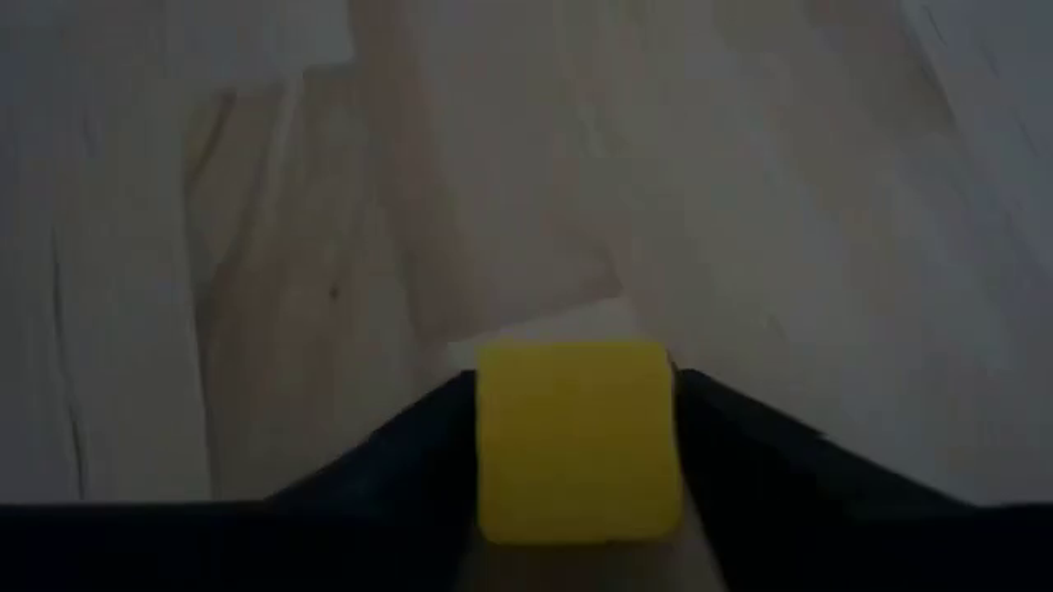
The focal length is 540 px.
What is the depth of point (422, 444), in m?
0.07
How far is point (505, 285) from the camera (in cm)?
11.7
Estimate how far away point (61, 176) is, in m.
0.13
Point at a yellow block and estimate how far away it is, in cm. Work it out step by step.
Position in the image: (579, 466)
Edges: (579, 342), (579, 543)
Span in pixels = 543 − 342 = 201 px
Physical span ≈ 2.9 cm
Distance = focal length × physical span ÷ span in pixels = 540 × 2.9 ÷ 201 = 7.8 cm
